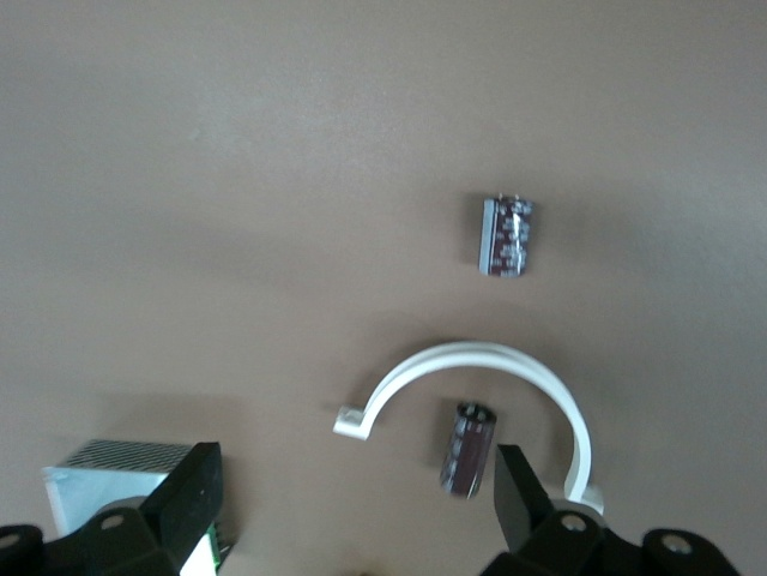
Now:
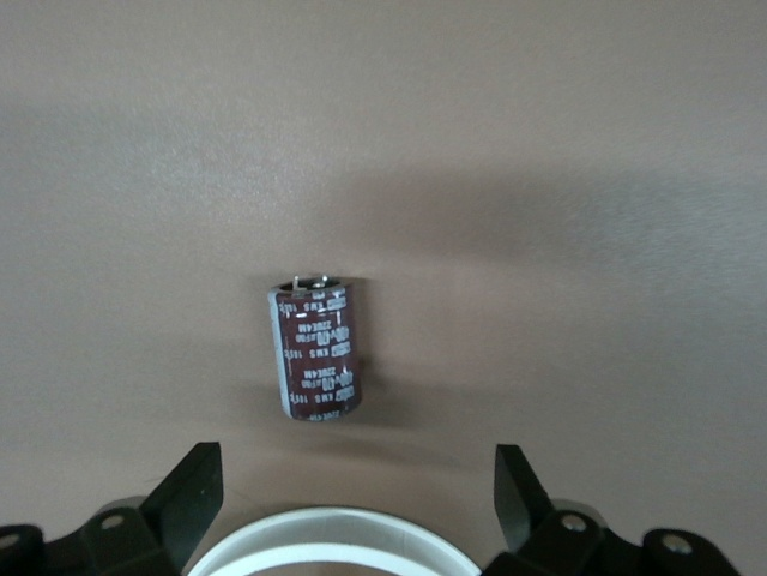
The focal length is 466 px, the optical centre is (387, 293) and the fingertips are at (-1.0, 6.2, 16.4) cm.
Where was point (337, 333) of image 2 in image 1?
[524, 227]
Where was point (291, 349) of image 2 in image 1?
[498, 232]
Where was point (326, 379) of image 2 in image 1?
[514, 253]
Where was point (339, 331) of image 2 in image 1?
[525, 227]
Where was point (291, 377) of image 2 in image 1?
[494, 249]
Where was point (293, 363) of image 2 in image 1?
[497, 241]
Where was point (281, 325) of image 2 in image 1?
[494, 218]
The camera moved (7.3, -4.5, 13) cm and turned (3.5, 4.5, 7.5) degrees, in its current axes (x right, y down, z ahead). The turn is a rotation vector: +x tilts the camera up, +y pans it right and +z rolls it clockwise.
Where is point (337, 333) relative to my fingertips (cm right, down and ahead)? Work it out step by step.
Match in image 1: (524, 227)
Lens distortion: small
Without the rotation = (524, 227) rotated by (-3.5, -4.5, -7.5) degrees = (477, 242)
Shift in x = 477 - 337 = 140 px
Pixels from centre = 477 - 387 = 90 px
Depth = (focal length · move right - pixels from centre · move ahead) / shift = (466 · 7.3 - 90 · 13) / 140 = (3401.8 - 1170) / 140 = 2231.8 / 140 = 15.9 cm
Right of the camera = (x - centre x) · depth / focal length = (337 - 387) · 15.9 / 466 = -1.7 cm
Down from the camera = (y - centre y) · depth / focal length = (333 - 293) · 15.9 / 466 = 1.4 cm
Offset = (right, down, depth) - fingertips = (-1.7, 1.4, 15.9) - (-1.0, 6.2, 16.4) = (-0.7, -4.8, -0.5) cm
Between the fingers? no
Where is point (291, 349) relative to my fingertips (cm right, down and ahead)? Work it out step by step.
Match in image 1: (498, 232)
Lens distortion: small
Without the rotation = (498, 232) rotated by (-3.5, -4.5, -7.5) degrees = (453, 250)
Shift in x = 453 - 291 = 162 px
Pixels from centre = 453 - 387 = 66 px
Depth = (focal length · move right - pixels from centre · move ahead) / shift = (466 · 7.3 - 66 · 13) / 162 = (3401.8 - 858) / 162 = 2543.8 / 162 = 15.7 cm
Right of the camera = (x - centre x) · depth / focal length = (291 - 387) · 15.7 / 466 = -3.2 cm
Down from the camera = (y - centre y) · depth / focal length = (349 - 293) · 15.7 / 466 = 1.9 cm
Offset = (right, down, depth) - fingertips = (-3.2, 1.9, 15.7) - (-1.0, 6.2, 16.4) = (-2.2, -4.3, -0.7) cm
Between the fingers? no
